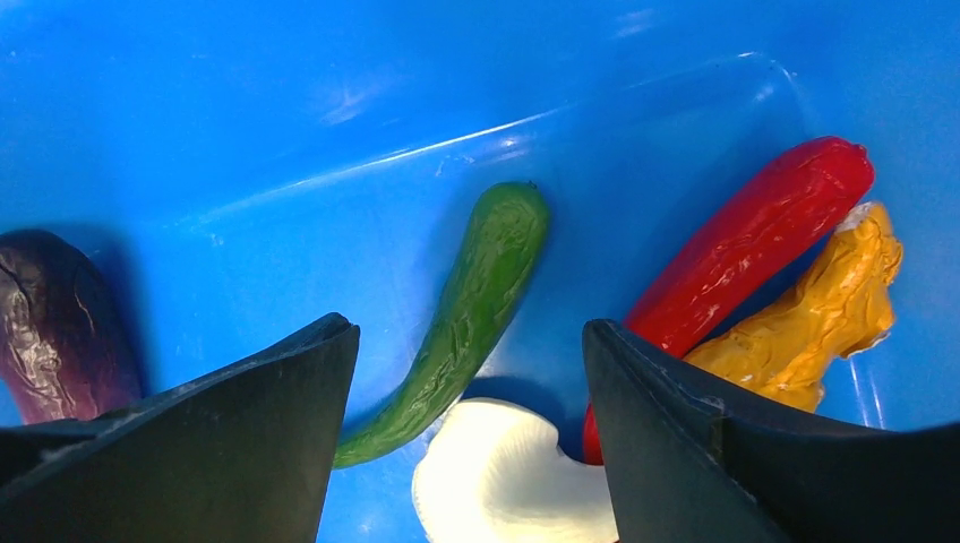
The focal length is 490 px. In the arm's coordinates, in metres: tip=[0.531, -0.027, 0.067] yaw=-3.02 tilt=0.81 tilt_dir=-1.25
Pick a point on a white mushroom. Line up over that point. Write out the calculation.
White mushroom: at (505, 491)
Going straight down, the gripper lands at: (480, 318)
Offset right in the image ≈ 0.008 m
Offset up in the image ≈ -0.063 m
Image right, in the arm's axes = (cos(yaw), sin(yaw)) = (cos(-3.02), sin(-3.02)) = (-0.993, -0.121)
Image up, in the arm's axes = (-sin(yaw), cos(yaw)) = (0.121, -0.993)
Move = offset right × image right + offset up × image up = 0.008 × (-0.993, -0.121) + (-0.063) × (0.121, -0.993) = (-0.016, 0.062) m
Target = tip + move = (0.531, -0.027) + (-0.016, 0.062) = (0.515, 0.035) m
Length of the move = √((-0.016)² + 0.062²) = 0.064 m
Lined up already (within 0.02 m)? 0.064 ≥ 0.02, so no
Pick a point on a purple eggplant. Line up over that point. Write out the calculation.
Purple eggplant: at (68, 364)
Going straight down, the gripper lands at: (480, 318)
Offset right in the image ≈ -0.169 m
Offset up in the image ≈ -0.026 m
Image right, in the arm's axes = (cos(yaw), sin(yaw)) = (cos(-3.02), sin(-3.02)) = (-0.993, -0.121)
Image up, in the arm's axes = (-sin(yaw), cos(yaw)) = (0.121, -0.993)
Move = offset right × image right + offset up × image up = -0.169 × (-0.993, -0.121) + (-0.026) × (0.121, -0.993) = (0.165, 0.046) m
Target = tip + move = (0.531, -0.027) + (0.165, 0.046) = (0.696, 0.019) m
Length of the move = √(0.165² + 0.046²) = 0.171 m
Lined up already (within 0.02 m)? 0.171 ≥ 0.02, so no
